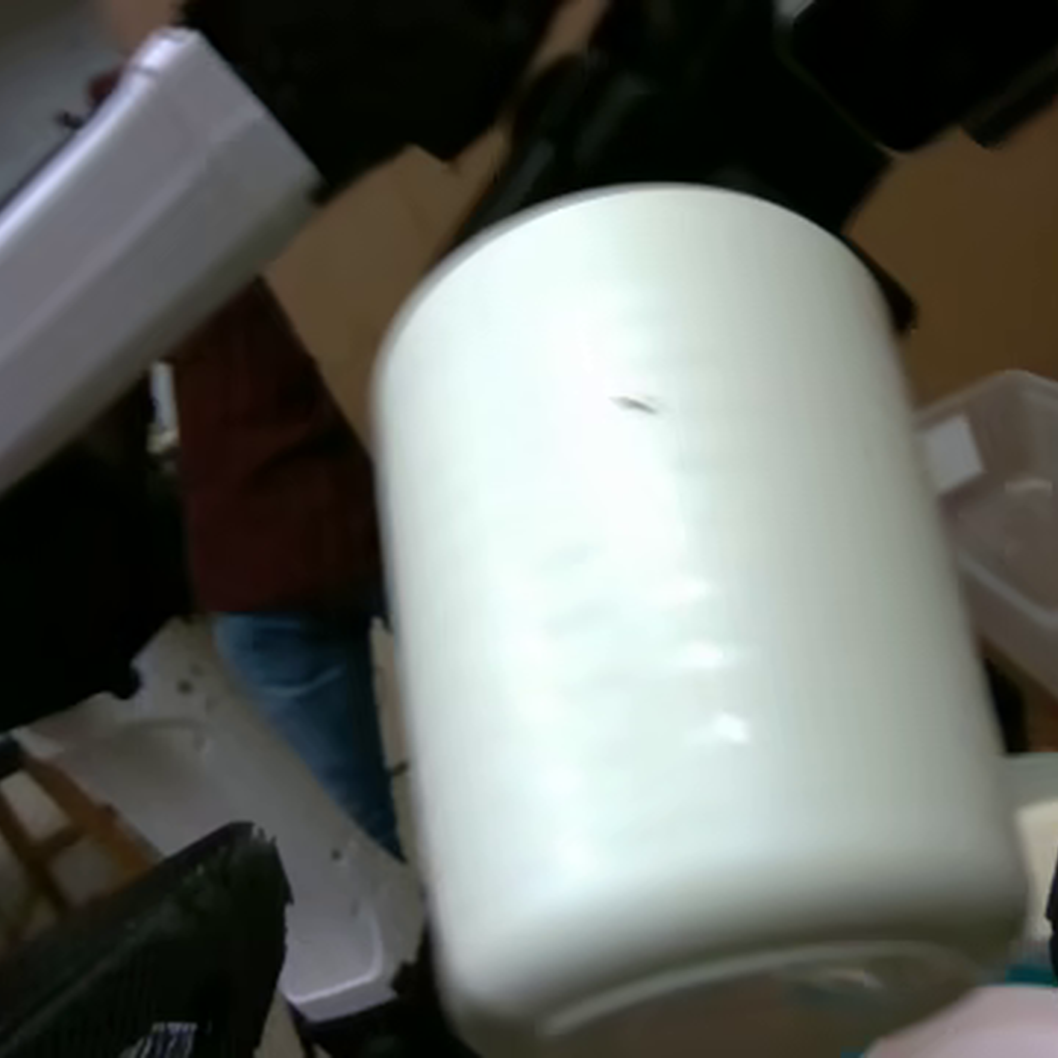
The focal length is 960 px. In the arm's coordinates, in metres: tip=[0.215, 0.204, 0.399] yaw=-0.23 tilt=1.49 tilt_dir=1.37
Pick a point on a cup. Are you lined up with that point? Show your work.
Cup: at (677, 592)
Going straight down, the gripper lands at: (665, 874)
Error right in the image ≈ 0.011 m
Error up in the image ≈ 0.004 m
Image right, in the arm's axes = (cos(yaw), sin(yaw)) = (cos(-0.23), sin(-0.23)) = (0.974, -0.228)
Image up, in the arm's axes = (-sin(yaw), cos(yaw)) = (0.228, 0.974)
Move = error right · image right + error up · image up = 0.011 · (0.974, -0.228) + 0.004 · (0.228, 0.974) = (0.012, 0.001) m
Target = tip + move = (0.215, 0.204) + (0.012, 0.001) = (0.227, 0.205) m
Length of the move = √(0.012² + 0.001²) = 0.012 m
Lined up (within 0.02 m)? 0.012 < 0.02, so yes
